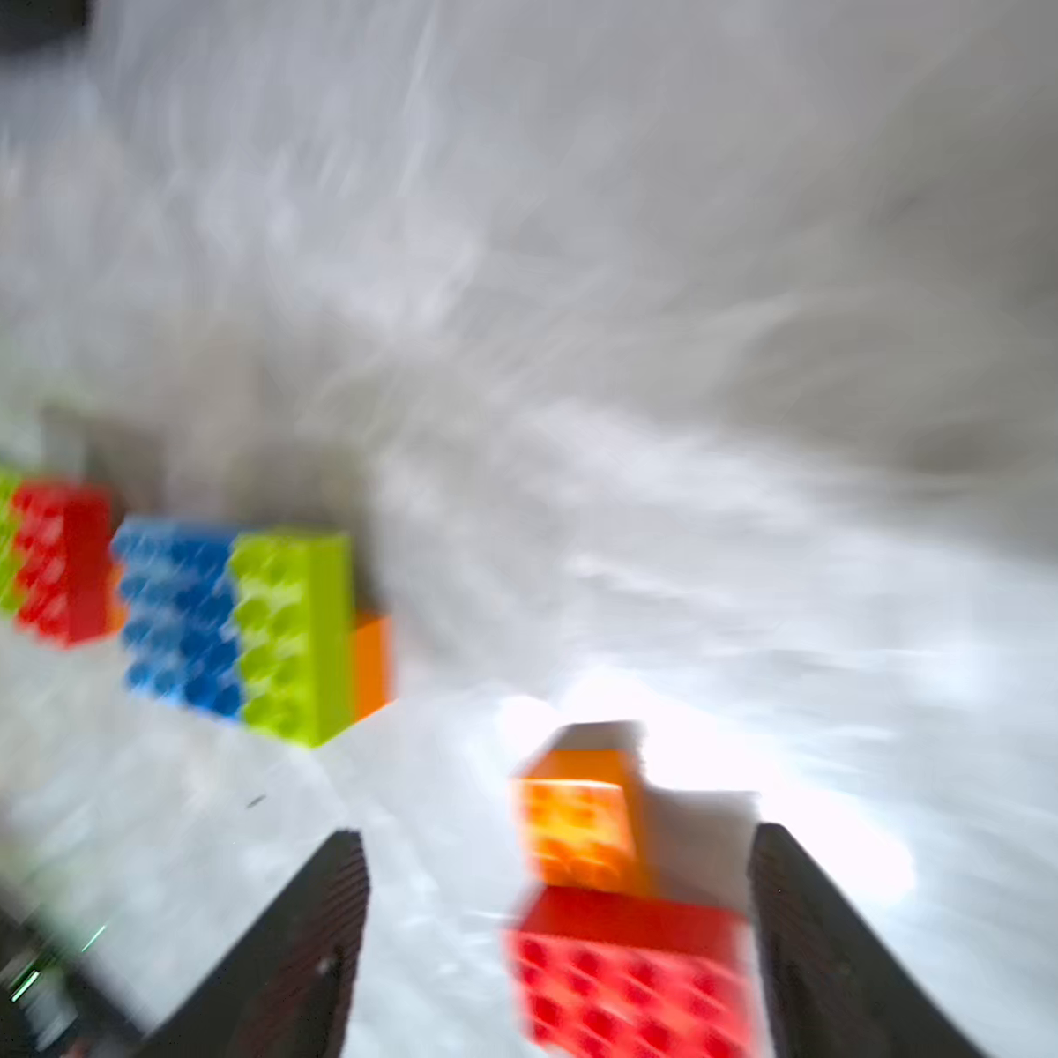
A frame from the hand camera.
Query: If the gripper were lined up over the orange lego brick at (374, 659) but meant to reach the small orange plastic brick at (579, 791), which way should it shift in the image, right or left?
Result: right
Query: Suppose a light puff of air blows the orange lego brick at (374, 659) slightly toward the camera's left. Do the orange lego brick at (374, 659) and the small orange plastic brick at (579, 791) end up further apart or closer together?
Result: further apart
